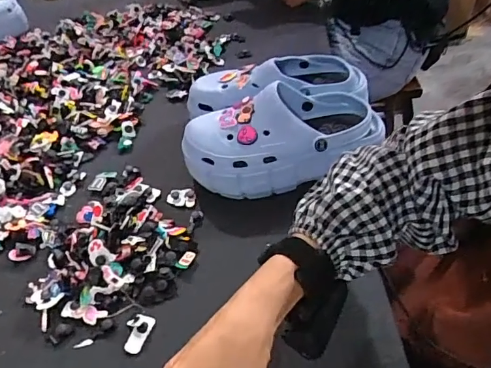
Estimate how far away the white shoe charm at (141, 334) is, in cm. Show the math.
Endpoints: (146, 315), (126, 353)
Physical span: about 4.5 cm
Span in pixels = sqrt((146 - 126)^2 + (353 - 315)^2) = 43 px
Focal length: about 460 px
Depth = focal length * physical span / span in pixels = 460 * 4.5 / 43 = 48.1 cm
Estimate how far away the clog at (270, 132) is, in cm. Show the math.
Endpoints: (191, 177), (363, 100)
Physical span: about 24.6 cm
Span in pixels = sqrt((363 - 191)^2 + (177 - 100)^2) = 188 px
Depth = focal length * physical span / span in pixels = 460 * 24.6 / 188 = 60.2 cm
